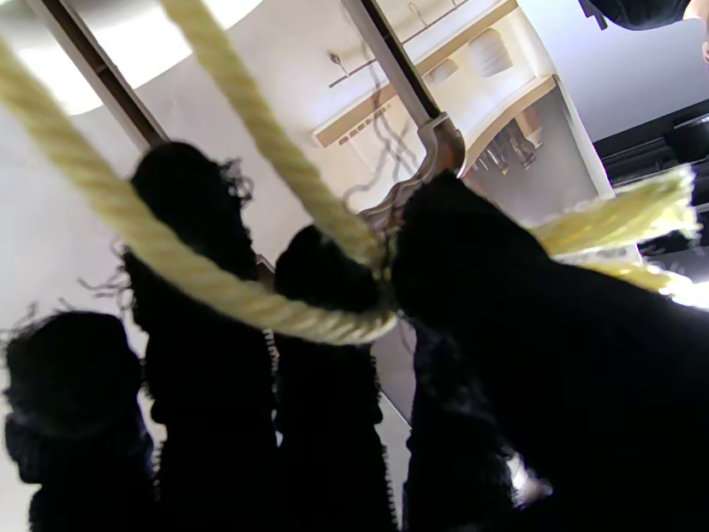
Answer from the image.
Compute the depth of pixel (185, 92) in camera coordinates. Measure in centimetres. approx. 57 cm
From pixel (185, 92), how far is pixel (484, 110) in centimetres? approx. 57 cm
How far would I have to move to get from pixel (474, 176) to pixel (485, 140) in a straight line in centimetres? approx. 7 cm
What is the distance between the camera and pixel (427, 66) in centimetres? approx. 84 cm
